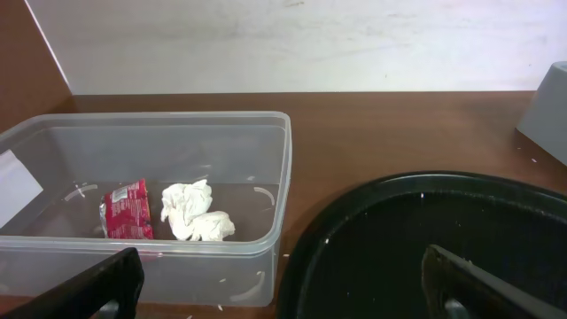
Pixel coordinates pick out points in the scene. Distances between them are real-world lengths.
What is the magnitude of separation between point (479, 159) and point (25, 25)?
0.837m

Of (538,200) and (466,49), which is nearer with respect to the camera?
(538,200)

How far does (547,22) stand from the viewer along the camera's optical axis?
19.76 inches

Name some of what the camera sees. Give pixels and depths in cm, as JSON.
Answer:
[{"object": "wrapper", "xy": [125, 210], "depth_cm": 31.9}, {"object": "tissue", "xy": [196, 211], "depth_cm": 31.3}]

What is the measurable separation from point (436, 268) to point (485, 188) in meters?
0.310

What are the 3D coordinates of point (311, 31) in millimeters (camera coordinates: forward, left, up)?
(544, -52, 244)

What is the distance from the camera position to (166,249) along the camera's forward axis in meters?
0.180

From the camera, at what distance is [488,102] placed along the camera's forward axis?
1.771ft

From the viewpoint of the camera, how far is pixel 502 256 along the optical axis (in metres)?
0.271

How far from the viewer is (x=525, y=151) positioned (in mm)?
410

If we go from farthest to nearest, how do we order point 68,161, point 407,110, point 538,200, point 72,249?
1. point 407,110
2. point 68,161
3. point 538,200
4. point 72,249

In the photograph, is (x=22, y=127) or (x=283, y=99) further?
(x=283, y=99)

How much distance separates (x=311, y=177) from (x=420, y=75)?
0.360 meters

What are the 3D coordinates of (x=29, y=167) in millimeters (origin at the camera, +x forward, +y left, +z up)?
(332, 297, -8)

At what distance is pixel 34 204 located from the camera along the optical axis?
337mm

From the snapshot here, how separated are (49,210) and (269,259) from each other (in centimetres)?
32.1

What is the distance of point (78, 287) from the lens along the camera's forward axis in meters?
0.067

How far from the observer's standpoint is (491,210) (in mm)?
318
